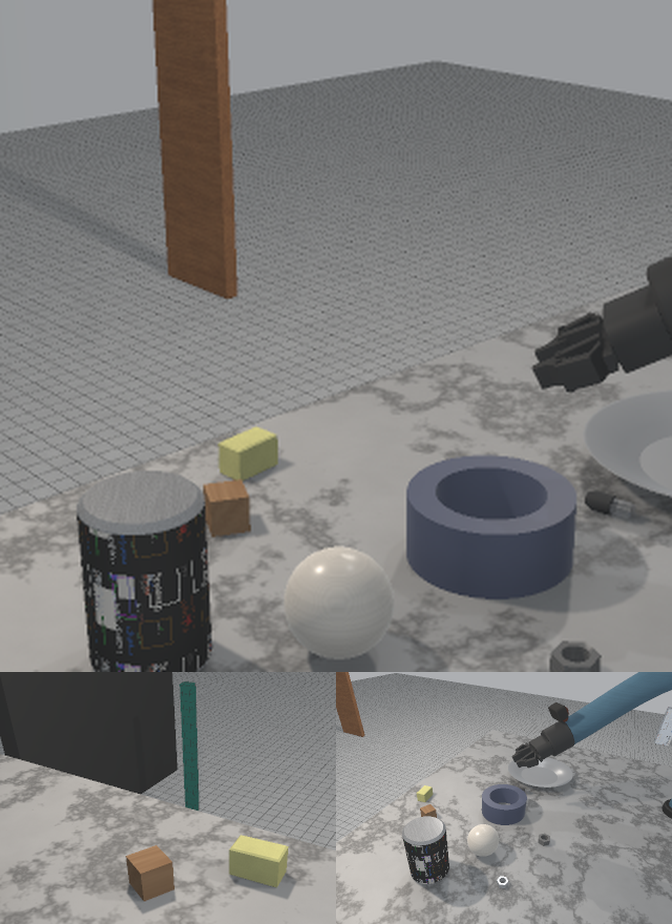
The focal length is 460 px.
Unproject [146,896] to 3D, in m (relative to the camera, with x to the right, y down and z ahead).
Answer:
(-0.017, 0.078, 0.361)

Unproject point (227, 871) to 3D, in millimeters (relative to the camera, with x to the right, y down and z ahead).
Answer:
(51, 63, 390)

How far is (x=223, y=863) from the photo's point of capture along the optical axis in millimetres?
401

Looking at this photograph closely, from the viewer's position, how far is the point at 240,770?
224.4cm

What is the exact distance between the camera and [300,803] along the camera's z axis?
1926 millimetres

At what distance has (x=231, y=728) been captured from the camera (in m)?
2.755

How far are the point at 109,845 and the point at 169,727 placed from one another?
5.740 feet

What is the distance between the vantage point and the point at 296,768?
7.309 ft

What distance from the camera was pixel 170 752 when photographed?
86.65 inches

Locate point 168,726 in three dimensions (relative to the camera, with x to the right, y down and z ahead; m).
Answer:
(-0.001, -0.328, 2.135)

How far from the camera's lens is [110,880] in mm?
389

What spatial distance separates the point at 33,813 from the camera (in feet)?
1.645

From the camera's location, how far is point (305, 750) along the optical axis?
7.899ft
